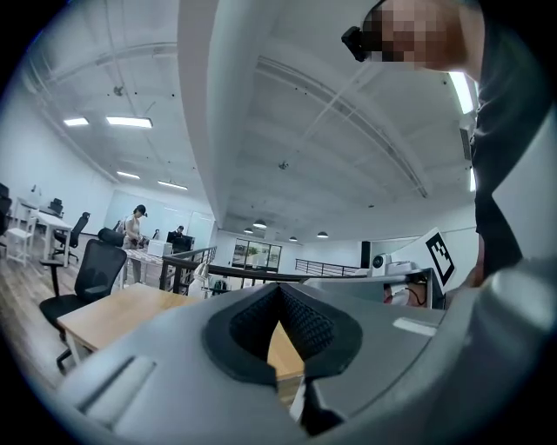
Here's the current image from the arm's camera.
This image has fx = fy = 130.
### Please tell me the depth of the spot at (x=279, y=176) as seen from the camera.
4036 mm

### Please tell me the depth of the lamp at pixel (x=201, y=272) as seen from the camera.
454 mm

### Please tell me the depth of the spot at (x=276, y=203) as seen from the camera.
5970 mm

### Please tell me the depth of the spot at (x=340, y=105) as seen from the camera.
1519 mm

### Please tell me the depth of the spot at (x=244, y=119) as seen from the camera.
2166 mm

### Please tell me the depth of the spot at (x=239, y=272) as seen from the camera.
1253 mm

